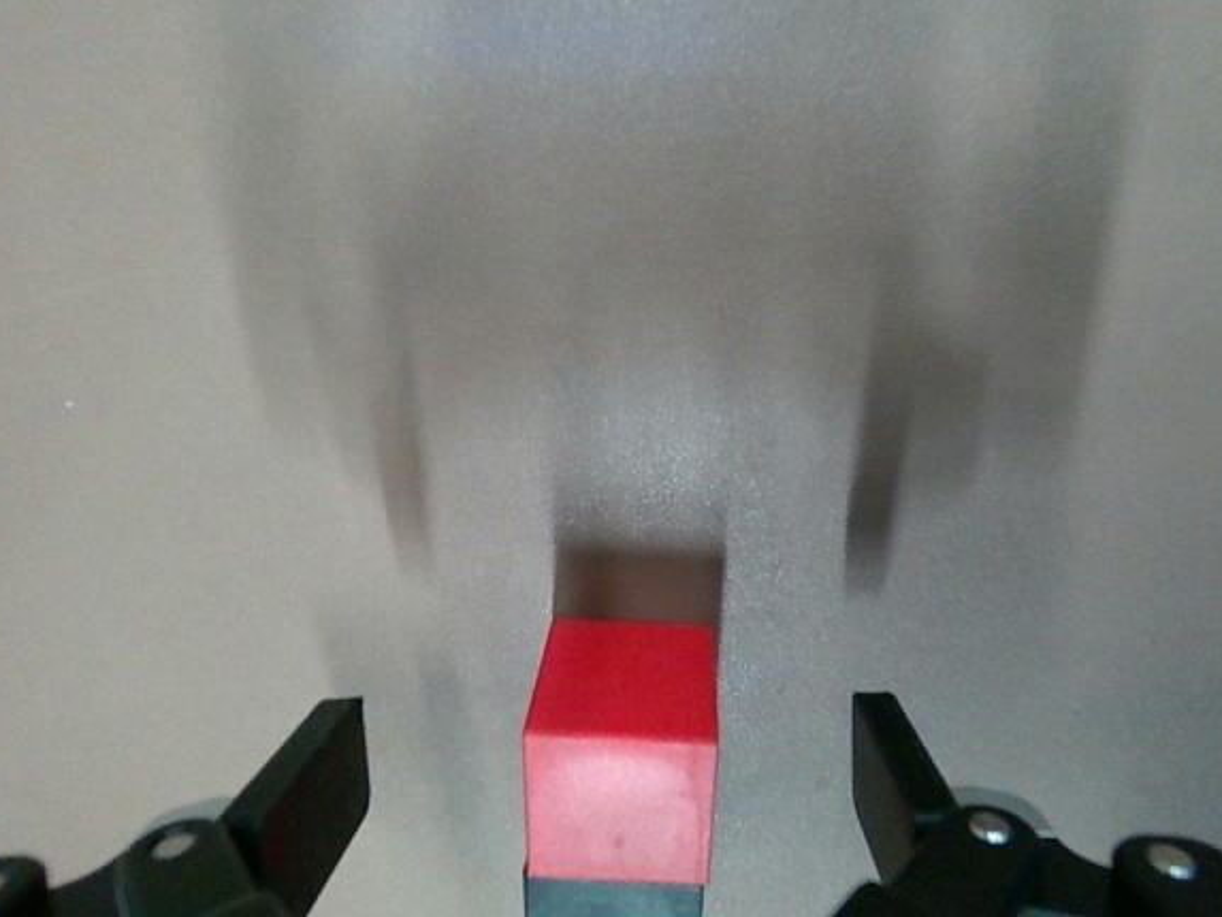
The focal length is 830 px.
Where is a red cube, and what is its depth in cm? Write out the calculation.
Pixel: (619, 741)
Opposite edges: (525, 746), (715, 756)
Apparent span = √((715 − 525)² + (756 − 746)²) = 190 px
True span ≈ 3.3 cm
Depth = focal length × true span ÷ apparent span = 830 × 3.3 ÷ 190 = 14.4 cm
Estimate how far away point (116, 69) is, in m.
0.141
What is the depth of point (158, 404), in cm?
16.3
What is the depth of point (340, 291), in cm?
15.3
